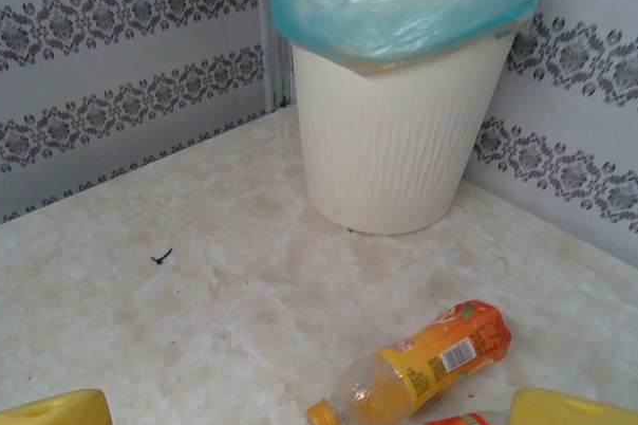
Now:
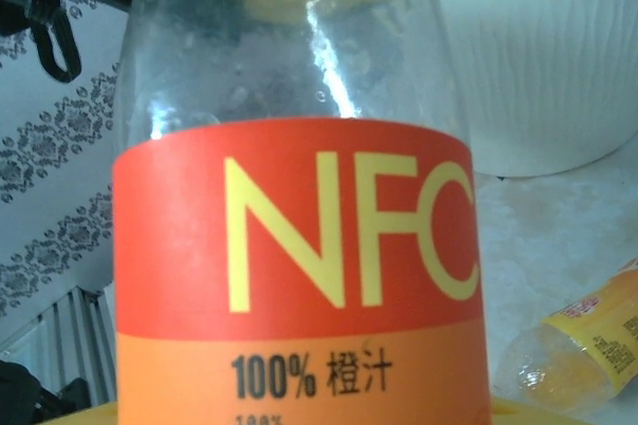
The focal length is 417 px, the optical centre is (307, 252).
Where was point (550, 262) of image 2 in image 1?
[380, 306]
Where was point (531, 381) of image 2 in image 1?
[360, 396]
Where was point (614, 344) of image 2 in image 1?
[419, 374]
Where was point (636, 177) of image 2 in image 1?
[442, 250]
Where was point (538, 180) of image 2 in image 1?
[378, 238]
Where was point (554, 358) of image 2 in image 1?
[379, 382]
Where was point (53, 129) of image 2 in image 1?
out of view
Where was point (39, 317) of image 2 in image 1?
out of view
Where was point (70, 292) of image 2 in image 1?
out of view
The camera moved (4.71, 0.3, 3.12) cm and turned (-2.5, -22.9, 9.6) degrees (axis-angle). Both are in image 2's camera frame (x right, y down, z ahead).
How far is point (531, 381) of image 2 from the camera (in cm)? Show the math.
Match in image 1: (360, 396)
Lens distortion: small
Corrected for the turn = (360, 396) rotated by (2.5, 22.9, -9.6) degrees = (573, 369)
Disparity in x = 573 - 531 = 42 px
Pixels from centre = 573 - 307 = 266 px
Depth = (focal length * move right - pixels from centre * move ahead) / disparity = (417 * 4.71 - 266 * 3.12) / 42 = (1964.07 - 829.92) / 42 = 1134.15 / 42 = 27.0 cm
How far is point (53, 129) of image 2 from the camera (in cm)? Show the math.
Match in image 1: out of view, so can't triangulate
Estimated depth ≈ 57.8 cm
